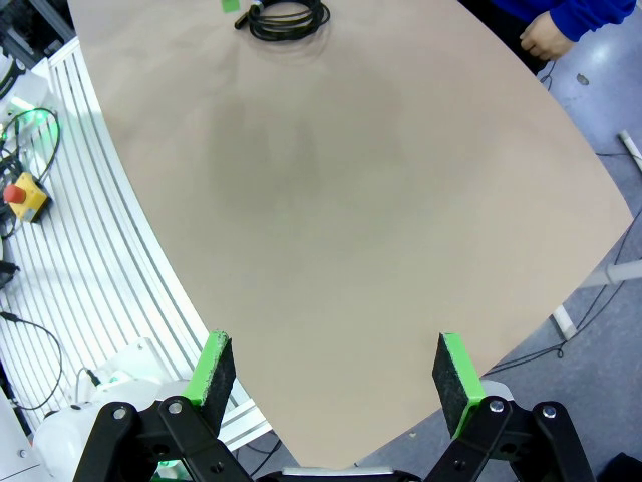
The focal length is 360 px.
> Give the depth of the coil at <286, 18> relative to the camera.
About 492mm
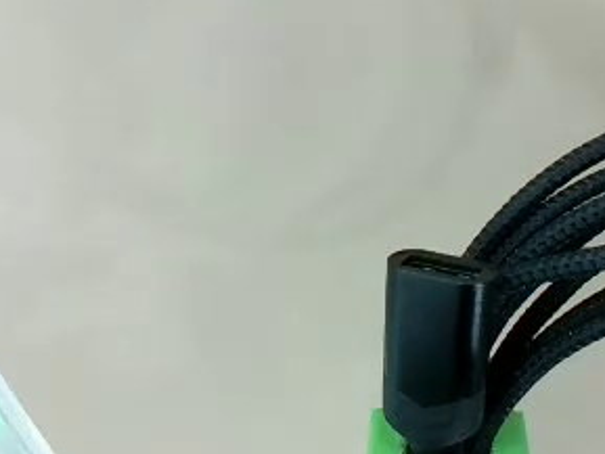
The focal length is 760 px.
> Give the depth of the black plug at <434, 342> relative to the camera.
About 121mm
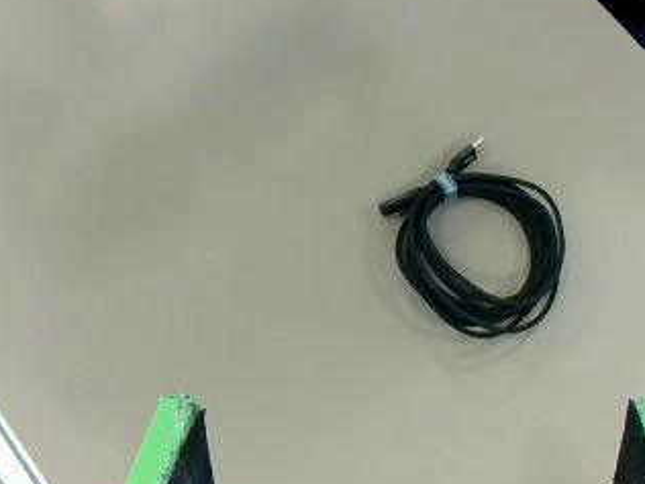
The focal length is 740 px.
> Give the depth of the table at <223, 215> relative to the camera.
About 537mm
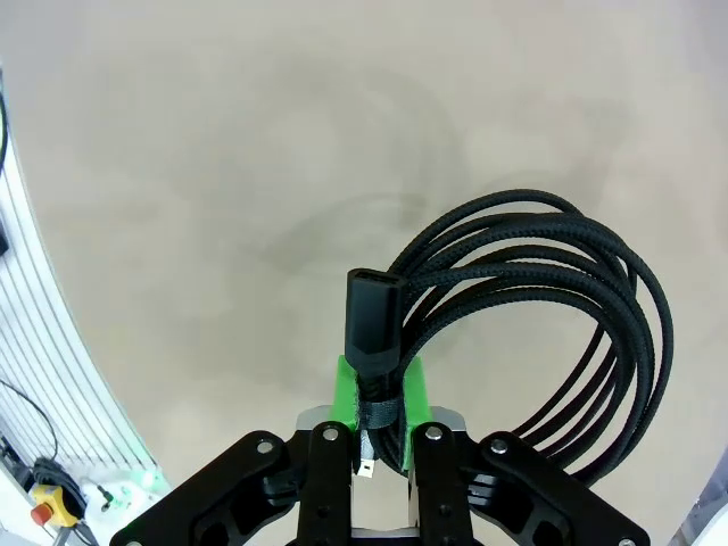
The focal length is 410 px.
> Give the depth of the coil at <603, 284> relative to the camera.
About 121mm
